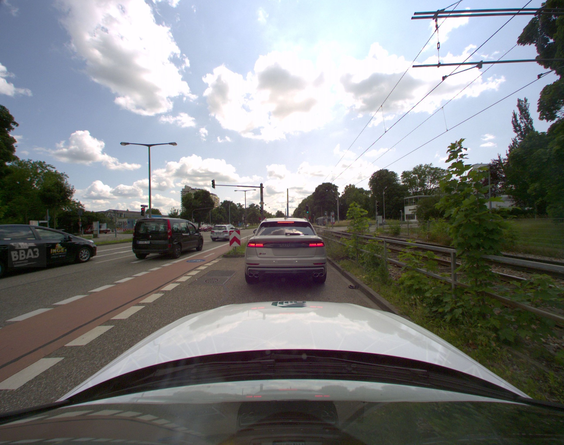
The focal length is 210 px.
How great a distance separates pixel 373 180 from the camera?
70.9 meters

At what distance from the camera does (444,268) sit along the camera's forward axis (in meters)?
6.57

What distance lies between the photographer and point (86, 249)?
8.59 meters

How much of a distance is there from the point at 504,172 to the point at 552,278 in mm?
19667

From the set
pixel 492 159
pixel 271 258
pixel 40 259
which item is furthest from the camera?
pixel 492 159

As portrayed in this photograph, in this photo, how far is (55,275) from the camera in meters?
6.36

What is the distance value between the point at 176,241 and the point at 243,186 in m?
14.3

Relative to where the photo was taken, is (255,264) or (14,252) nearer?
(255,264)

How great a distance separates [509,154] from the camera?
11291 mm

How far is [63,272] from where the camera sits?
6805 millimetres

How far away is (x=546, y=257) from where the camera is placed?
7.66 metres

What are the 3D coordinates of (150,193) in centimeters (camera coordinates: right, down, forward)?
(-1420, -284, 2210)

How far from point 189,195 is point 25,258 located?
5575cm

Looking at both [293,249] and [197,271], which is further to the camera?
[197,271]

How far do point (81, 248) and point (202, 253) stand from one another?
15.2ft

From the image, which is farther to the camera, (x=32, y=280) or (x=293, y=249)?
(x=32, y=280)

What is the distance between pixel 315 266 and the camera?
461 centimetres

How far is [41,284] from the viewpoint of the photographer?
5.52 meters

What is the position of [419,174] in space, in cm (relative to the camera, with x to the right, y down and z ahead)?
(4359, -1496, 6887)

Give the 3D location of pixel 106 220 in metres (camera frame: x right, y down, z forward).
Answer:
(-50.11, -0.33, 58.94)

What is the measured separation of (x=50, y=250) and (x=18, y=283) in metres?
2.00

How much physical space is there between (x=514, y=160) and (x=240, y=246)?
50.7 ft

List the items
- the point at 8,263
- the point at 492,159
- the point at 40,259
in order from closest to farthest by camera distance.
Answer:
the point at 8,263, the point at 40,259, the point at 492,159
